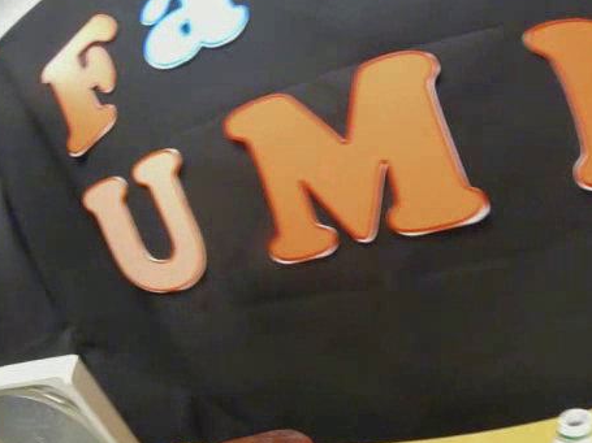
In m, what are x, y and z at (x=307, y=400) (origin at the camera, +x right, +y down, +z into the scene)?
(0.033, 0.410, 0.776)

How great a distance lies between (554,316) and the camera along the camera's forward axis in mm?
577

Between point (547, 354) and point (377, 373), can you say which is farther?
point (377, 373)

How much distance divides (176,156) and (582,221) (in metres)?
0.726

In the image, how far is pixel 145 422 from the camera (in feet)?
3.342

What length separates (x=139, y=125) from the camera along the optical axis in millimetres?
797

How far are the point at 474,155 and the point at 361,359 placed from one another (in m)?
0.442

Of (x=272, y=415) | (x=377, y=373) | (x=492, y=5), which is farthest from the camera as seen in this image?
(x=272, y=415)

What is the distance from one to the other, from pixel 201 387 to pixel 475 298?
2.207ft

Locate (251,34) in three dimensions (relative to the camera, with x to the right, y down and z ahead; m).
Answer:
(-0.065, -0.378, 0.667)

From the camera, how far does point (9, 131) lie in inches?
38.74

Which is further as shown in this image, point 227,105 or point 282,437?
point 227,105

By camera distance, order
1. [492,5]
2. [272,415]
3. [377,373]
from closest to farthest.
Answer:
[492,5] < [377,373] < [272,415]

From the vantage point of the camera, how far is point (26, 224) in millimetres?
1012

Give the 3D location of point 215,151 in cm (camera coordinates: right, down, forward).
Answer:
(-14.2, -14.7, 73.7)

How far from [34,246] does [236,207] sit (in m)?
0.693

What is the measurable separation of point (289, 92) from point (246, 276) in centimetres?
38.4

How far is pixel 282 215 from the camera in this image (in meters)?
0.707

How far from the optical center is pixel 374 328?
69.2cm

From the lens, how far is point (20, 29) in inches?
36.22

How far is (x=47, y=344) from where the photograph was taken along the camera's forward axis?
92.5cm

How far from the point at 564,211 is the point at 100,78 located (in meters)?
0.946

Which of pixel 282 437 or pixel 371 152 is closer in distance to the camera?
pixel 282 437
